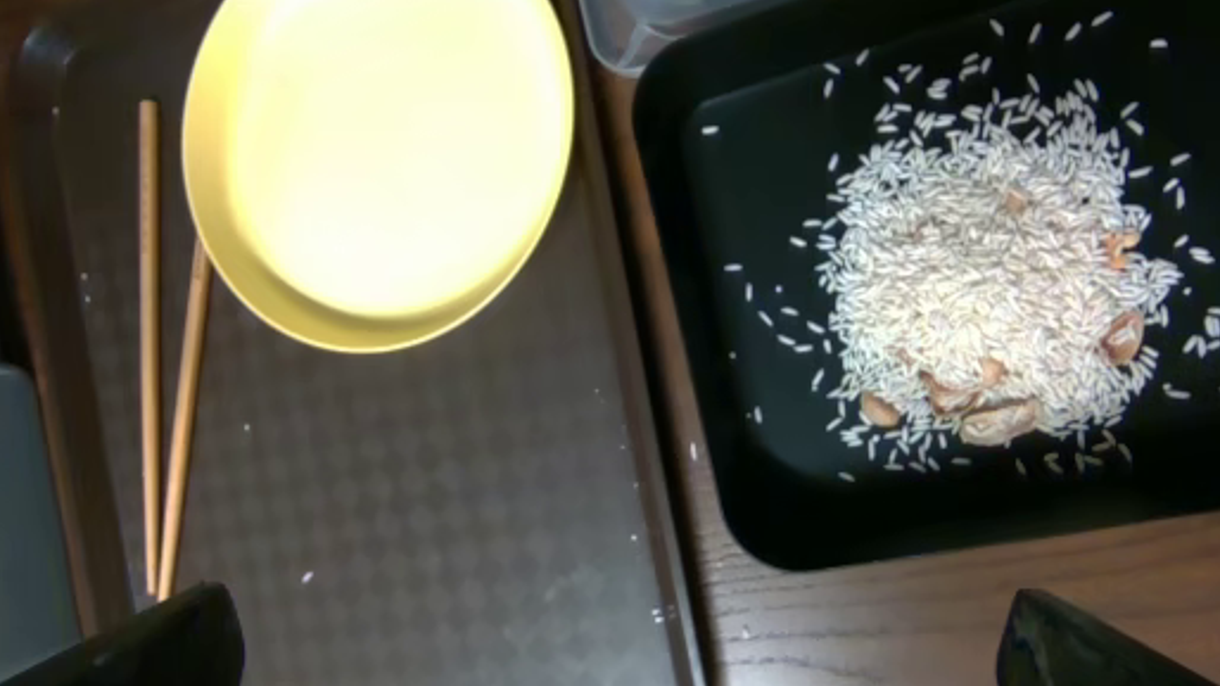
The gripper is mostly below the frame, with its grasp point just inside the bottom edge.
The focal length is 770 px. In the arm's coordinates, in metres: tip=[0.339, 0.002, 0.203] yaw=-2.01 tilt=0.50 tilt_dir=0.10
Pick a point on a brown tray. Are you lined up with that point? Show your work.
Brown tray: at (430, 530)
Spot straight below the gripper: (760, 462)
Offset right in the picture ≈ -0.143 m
Offset up in the picture ≈ -0.035 m
Picture right, in the arm's axes = (cos(yaw), sin(yaw)) = (cos(-2.01), sin(-2.01)) = (-0.425, -0.905)
Picture up, in the arm's axes = (-sin(yaw), cos(yaw)) = (0.905, -0.425)
Move = offset right × picture right + offset up × picture up = -0.143 × (-0.425, -0.905) + (-0.035) × (0.905, -0.425) = (0.029, 0.144) m
New position = tip + move = (0.339, 0.002) + (0.029, 0.144) = (0.368, 0.146) m
Distance to move = √(0.029² + 0.144²) = 0.147 m
Lined up (within 0.02 m)? 0.147 ≥ 0.02, so no
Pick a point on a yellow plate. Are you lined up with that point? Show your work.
Yellow plate: at (383, 100)
Spot straight below the gripper: (760, 462)
Offset right in the picture ≈ -0.164 m
Offset up in the picture ≈ 0.153 m
Picture right, in the arm's axes = (cos(yaw), sin(yaw)) = (cos(-2.01), sin(-2.01)) = (-0.425, -0.905)
Picture up, in the arm's axes = (-sin(yaw), cos(yaw)) = (0.905, -0.425)
Move = offset right × picture right + offset up × picture up = -0.164 × (-0.425, -0.905) + 0.153 × (0.905, -0.425) = (0.208, 0.083) m
New position = tip + move = (0.339, 0.002) + (0.208, 0.083) = (0.547, 0.085) m
Distance to move = √(0.208² + 0.083²) = 0.224 m
Lined up (within 0.02 m)? 0.224 ≥ 0.02, so no
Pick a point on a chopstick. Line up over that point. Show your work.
Chopstick: at (150, 105)
Spot straight below the gripper: (760, 462)
Offset right in the picture ≈ -0.290 m
Offset up in the picture ≈ 0.162 m
Picture right, in the arm's axes = (cos(yaw), sin(yaw)) = (cos(-2.01), sin(-2.01)) = (-0.425, -0.905)
Picture up, in the arm's axes = (-sin(yaw), cos(yaw)) = (0.905, -0.425)
Move = offset right × picture right + offset up × picture up = -0.290 × (-0.425, -0.905) + 0.162 × (0.905, -0.425) = (0.270, 0.194) m
New position = tip + move = (0.339, 0.002) + (0.270, 0.194) = (0.609, 0.196) m
Distance to move = √(0.270² + 0.194²) = 0.332 m
Already lined up (within 0.02 m)? 0.332 ≥ 0.02, so no
